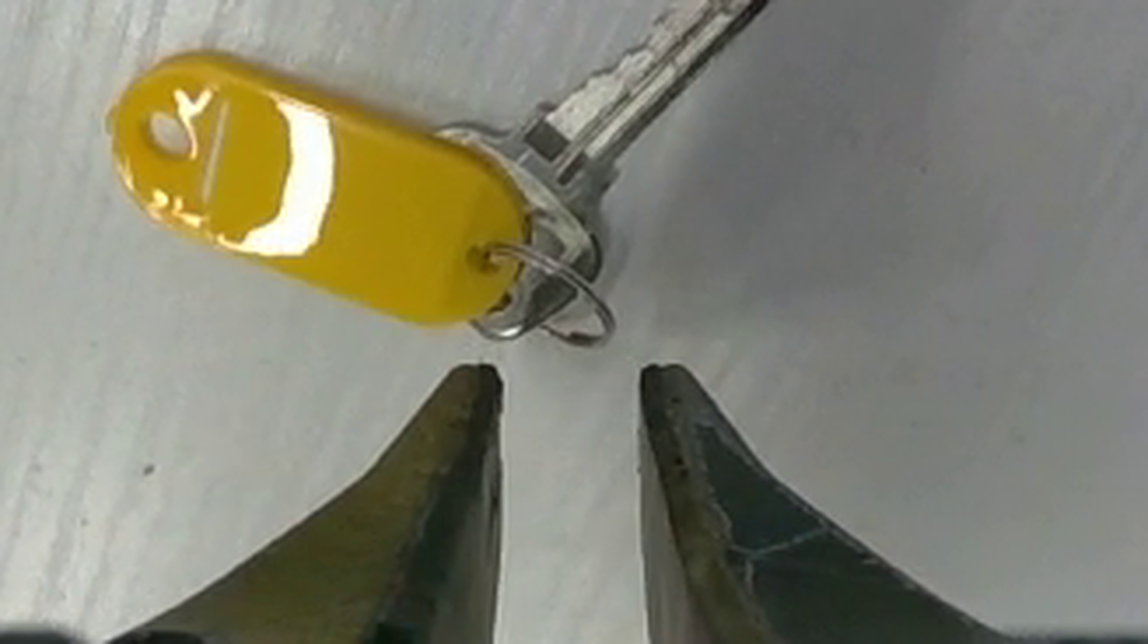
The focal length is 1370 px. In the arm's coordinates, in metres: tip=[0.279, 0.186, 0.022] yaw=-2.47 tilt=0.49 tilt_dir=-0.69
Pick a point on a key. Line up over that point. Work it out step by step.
Key: pixel (327, 197)
Going straight down, the gripper lands at: (583, 336)
Error right in the picture ~ -0.028 m
Error up in the picture ~ 0.017 m
Picture right, in the arm's axes = (cos(yaw), sin(yaw)) = (cos(-2.47), sin(-2.47)) = (-0.783, -0.622)
Picture up, in the arm's axes = (-sin(yaw), cos(yaw)) = (0.622, -0.783)
Move = error right * picture right + error up * picture up = -0.028 * (-0.783, -0.622) + 0.017 * (0.622, -0.783) = (0.032, 0.004) m
New position = tip + move = (0.279, 0.186) + (0.032, 0.004) = (0.311, 0.190) m
Distance to move = sqrt(0.032**2 + 0.004**2) = 0.032 m
Lined up before moving (within 0.02 m)? 0.032 >= 0.02, so no
